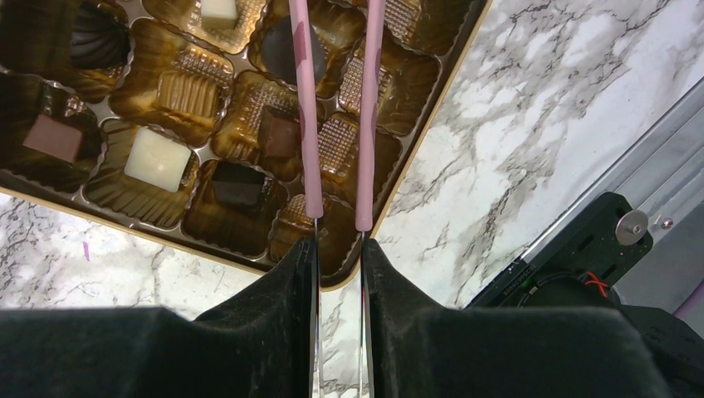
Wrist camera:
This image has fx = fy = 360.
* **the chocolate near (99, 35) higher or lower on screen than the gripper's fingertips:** Higher.
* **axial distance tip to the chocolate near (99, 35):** 80 mm.
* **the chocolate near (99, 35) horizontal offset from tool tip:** Left: 110 mm.
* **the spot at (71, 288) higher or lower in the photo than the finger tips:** Lower.
